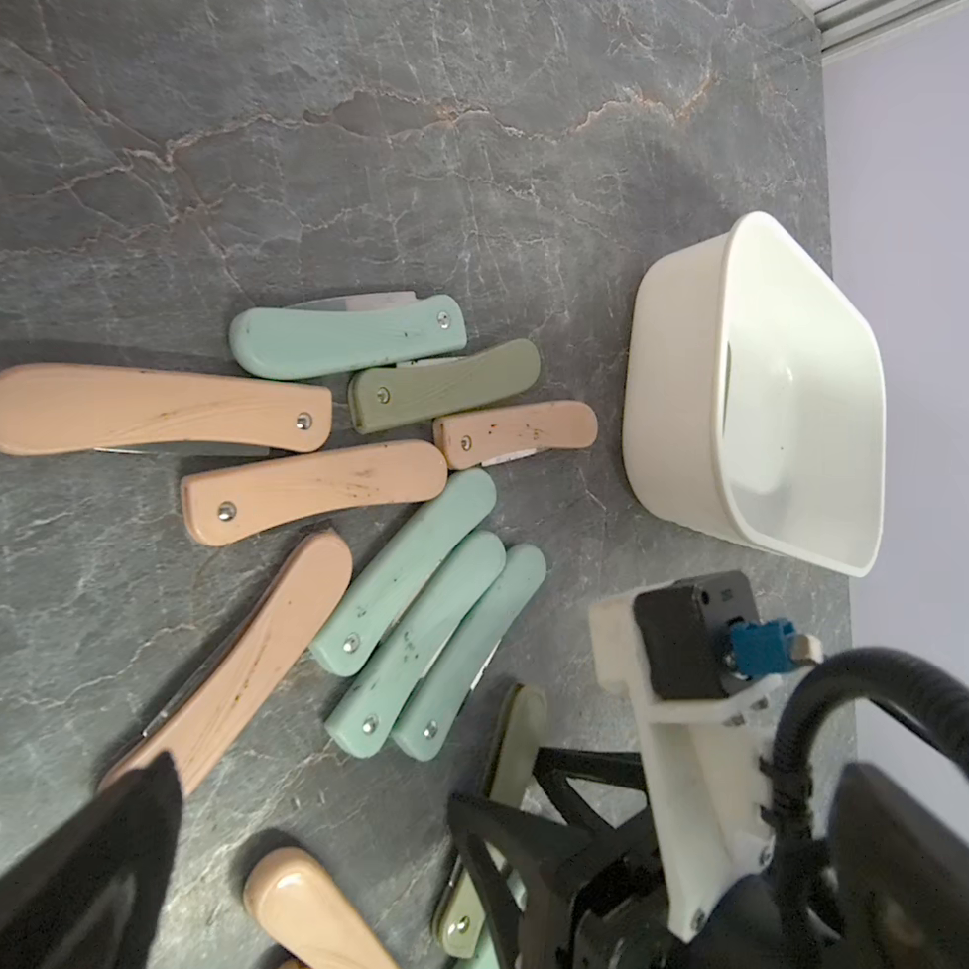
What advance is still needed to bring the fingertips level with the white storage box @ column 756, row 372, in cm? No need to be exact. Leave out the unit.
39
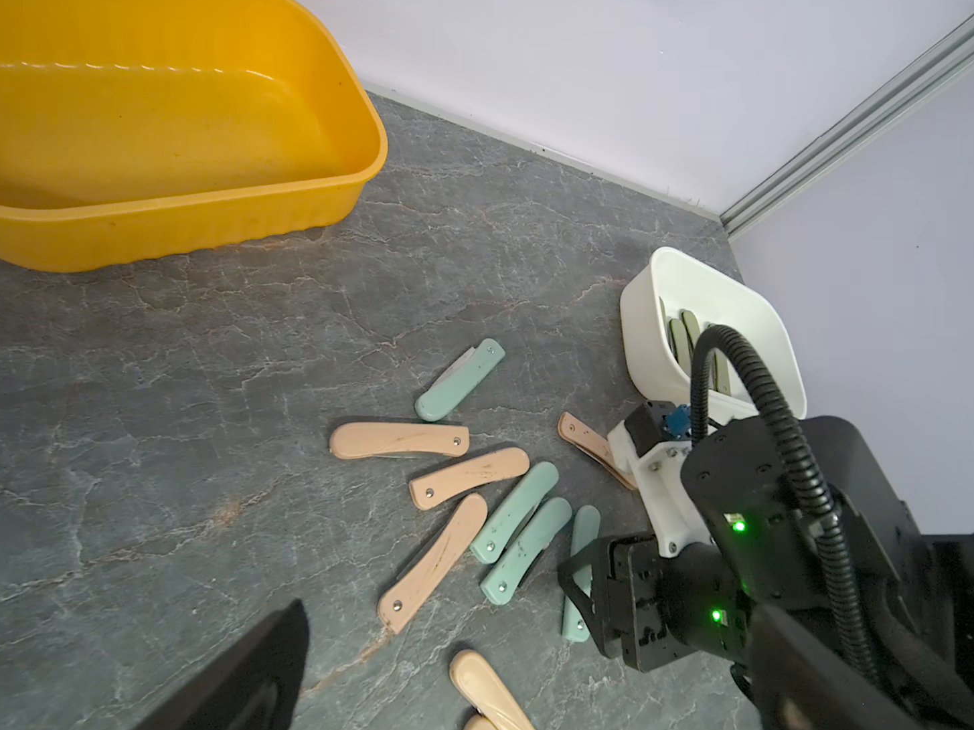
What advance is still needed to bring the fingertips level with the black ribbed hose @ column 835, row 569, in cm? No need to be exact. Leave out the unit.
4
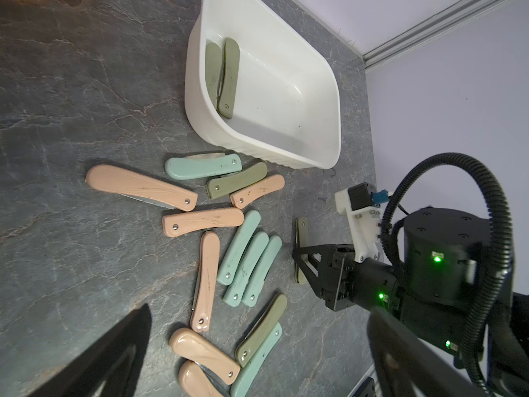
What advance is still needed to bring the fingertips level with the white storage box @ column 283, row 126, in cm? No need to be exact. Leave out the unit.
31
